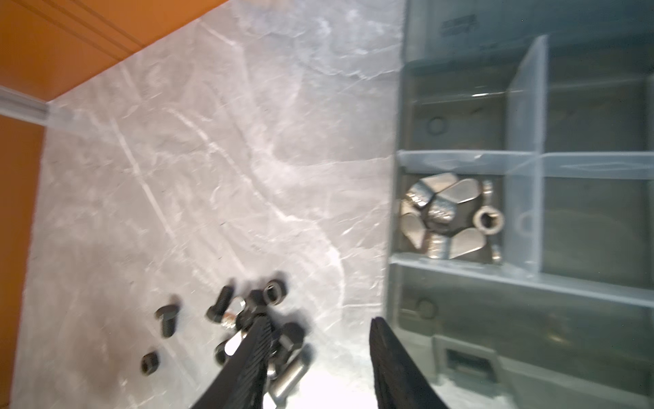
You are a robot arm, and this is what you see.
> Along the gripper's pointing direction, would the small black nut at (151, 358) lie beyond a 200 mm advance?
No
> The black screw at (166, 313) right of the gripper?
No
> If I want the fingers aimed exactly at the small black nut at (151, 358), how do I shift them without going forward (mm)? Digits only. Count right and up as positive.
(-217, -221)
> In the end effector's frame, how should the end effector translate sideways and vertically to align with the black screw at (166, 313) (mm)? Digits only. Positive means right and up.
(-187, -159)
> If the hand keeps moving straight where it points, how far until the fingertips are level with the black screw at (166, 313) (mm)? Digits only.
134
